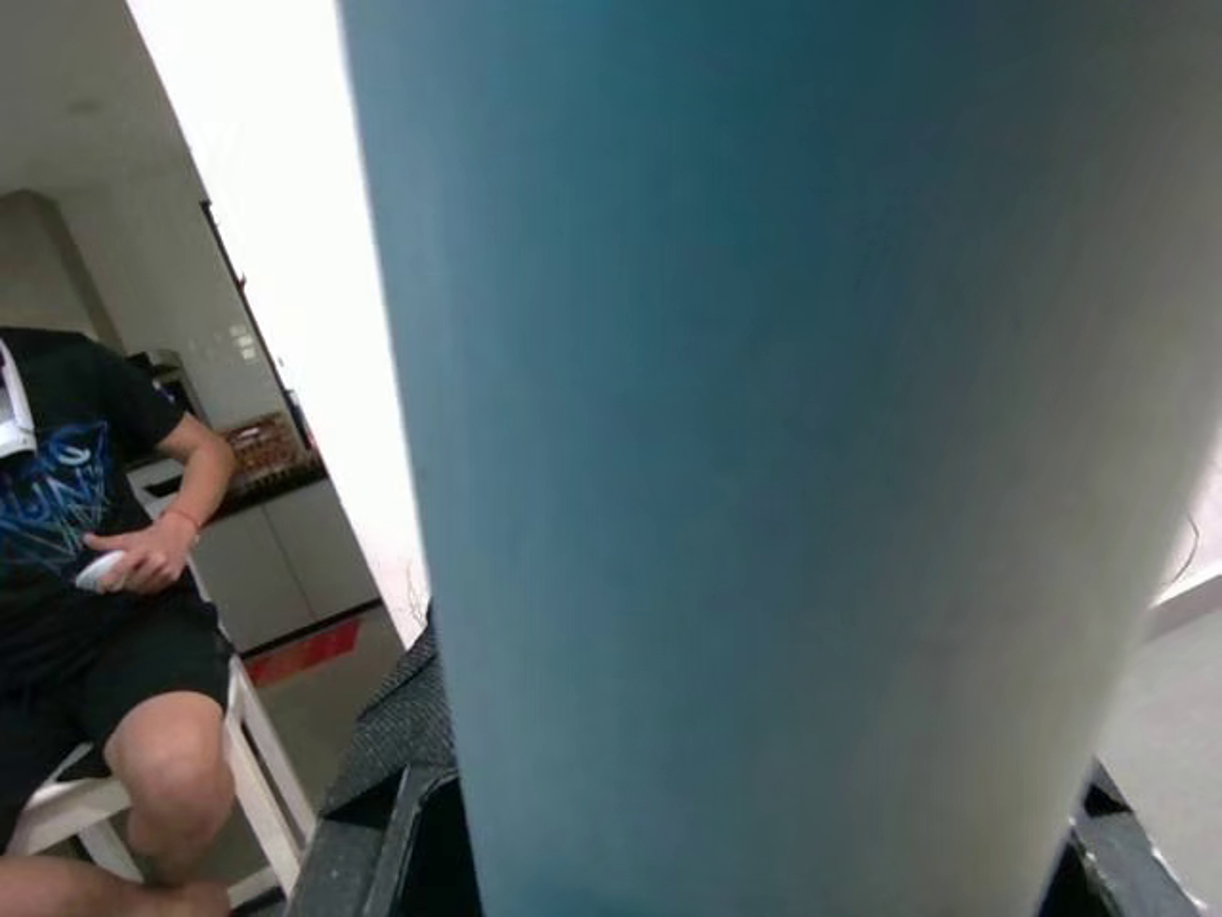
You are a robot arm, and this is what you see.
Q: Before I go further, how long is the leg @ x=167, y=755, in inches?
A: That's around 7.7 in.
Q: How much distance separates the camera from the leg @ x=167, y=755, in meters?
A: About 0.896 m.
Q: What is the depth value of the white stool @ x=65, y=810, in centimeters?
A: Maybe 92.1 cm.
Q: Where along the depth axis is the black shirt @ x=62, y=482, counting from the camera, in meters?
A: Around 0.989 m.
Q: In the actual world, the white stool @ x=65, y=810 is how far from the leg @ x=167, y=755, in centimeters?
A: About 15.4 cm.
